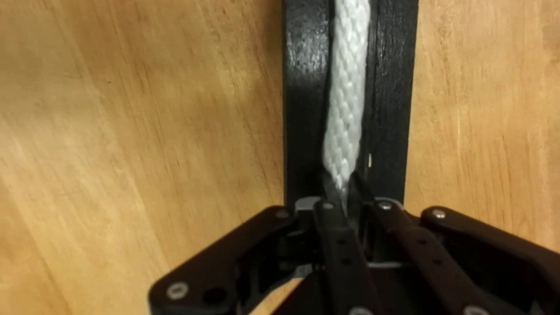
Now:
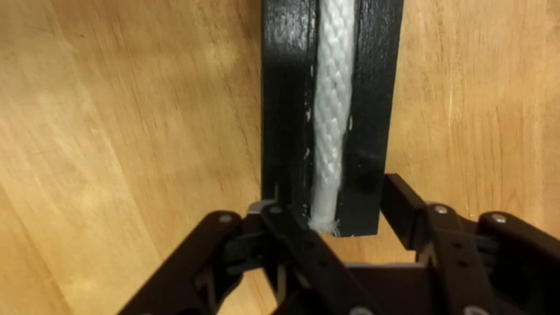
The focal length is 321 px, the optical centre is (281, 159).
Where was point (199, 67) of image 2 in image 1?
[220, 107]
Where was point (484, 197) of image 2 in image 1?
[496, 222]
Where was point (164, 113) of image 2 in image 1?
[186, 152]
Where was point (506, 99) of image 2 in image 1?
[511, 128]
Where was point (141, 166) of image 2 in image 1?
[163, 203]
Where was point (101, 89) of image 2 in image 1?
[126, 131]
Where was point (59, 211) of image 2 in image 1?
[82, 250]
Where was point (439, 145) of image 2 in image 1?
[450, 174]
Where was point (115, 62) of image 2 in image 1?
[140, 105]
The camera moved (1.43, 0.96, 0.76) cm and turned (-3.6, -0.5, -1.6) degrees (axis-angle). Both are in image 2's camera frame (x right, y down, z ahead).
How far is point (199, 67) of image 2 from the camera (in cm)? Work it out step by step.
Same point in image 1: (220, 107)
Lens distortion: small
With the camera's turn undone = (220, 107) rotated by (3.6, 0.5, 1.6) degrees = (224, 84)
Shift in x = 224 − 199 = 25 px
Pixels from centre = 224 − 281 = -57 px
Depth = (focal length × move right − pixels from centre × move ahead) / shift = (321 × 1.43 − (-57) × 0.76) / 25 = (459.03 − (-43.32)) / 25 = 502.35 / 25 = 20.1 cm
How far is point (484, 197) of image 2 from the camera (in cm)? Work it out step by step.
Same point in image 1: (496, 222)
Lens distortion: small
With the camera's turn undone = (496, 222) rotated by (3.6, 0.5, 1.6) degrees = (496, 208)
Shift in x = 496 − 484 = 12 px
Pixels from centre = 496 − 281 = 215 px
Depth = (focal length × move right − pixels from centre × move ahead) / shift = (321 × 1.43 − 215 × 0.76) / 12 = (459.03 − 163.4) / 12 = 295.63 / 12 = 24.6 cm
